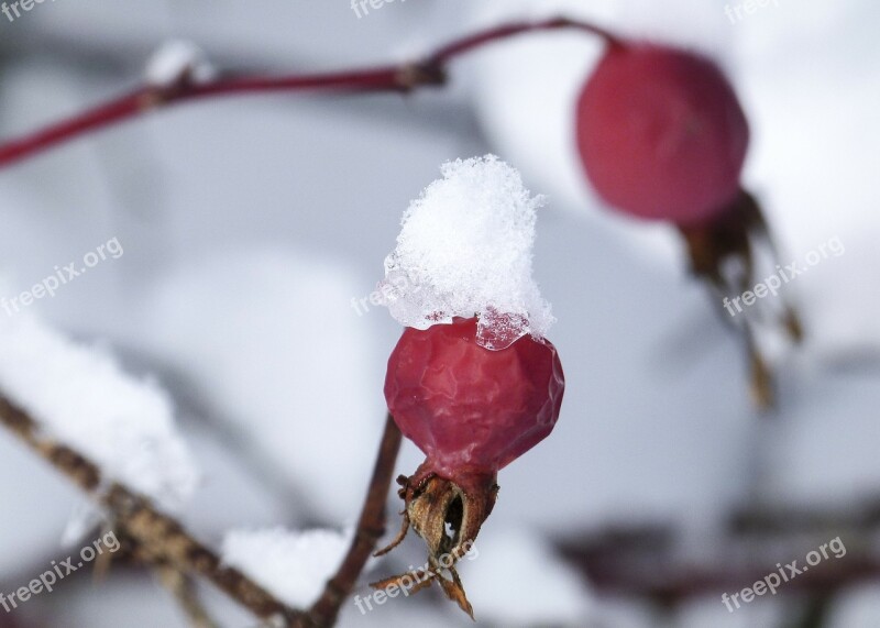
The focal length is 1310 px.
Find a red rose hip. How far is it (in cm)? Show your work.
Pixel: (464, 430)
Edge pixels: (429, 582), (475, 320)
Span in the image = √((475 - 429)² + (582 - 320)²) = 266 px
Actual span ≈ 1.8 cm
Depth = focal length × actual span / span in the image = 1310 × 1.8 / 266 = 8.9 cm
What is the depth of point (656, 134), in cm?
11.8
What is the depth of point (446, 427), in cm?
8.6
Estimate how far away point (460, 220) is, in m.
0.08
